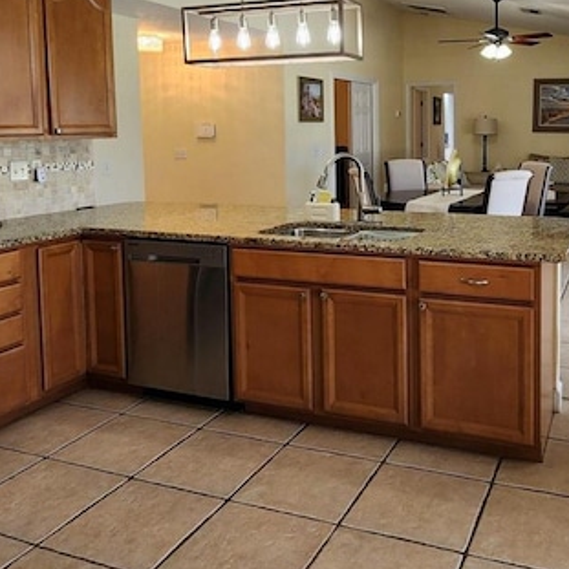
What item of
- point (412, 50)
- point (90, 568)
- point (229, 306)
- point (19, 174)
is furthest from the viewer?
point (412, 50)

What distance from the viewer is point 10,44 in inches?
128

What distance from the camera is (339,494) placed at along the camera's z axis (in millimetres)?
2494

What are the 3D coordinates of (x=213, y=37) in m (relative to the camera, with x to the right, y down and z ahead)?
(-0.39, -1.37, 3.58)

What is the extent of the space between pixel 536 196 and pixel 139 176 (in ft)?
10.3

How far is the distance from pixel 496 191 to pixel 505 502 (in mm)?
3168

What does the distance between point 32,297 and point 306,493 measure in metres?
1.58

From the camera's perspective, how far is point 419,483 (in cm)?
251

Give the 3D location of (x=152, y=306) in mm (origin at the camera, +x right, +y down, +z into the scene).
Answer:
(-600, 80, 3317)

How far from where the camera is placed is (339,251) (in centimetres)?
275

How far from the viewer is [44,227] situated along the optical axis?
3420 millimetres

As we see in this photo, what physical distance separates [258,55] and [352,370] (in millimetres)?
1743

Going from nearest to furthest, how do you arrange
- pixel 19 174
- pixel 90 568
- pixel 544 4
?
pixel 90 568, pixel 19 174, pixel 544 4

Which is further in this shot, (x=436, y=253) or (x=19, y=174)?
(x=19, y=174)

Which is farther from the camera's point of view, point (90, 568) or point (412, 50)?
point (412, 50)

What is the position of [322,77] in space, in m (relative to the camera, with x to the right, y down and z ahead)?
(0.44, -2.38, 7.33)

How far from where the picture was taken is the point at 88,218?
144 inches

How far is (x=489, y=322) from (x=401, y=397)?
1.66 feet

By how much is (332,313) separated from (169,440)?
0.87 meters

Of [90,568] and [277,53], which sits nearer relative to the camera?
[90,568]

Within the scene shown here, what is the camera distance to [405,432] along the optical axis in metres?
2.82

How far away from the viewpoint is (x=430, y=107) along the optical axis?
9.53 m

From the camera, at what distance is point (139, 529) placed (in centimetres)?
241
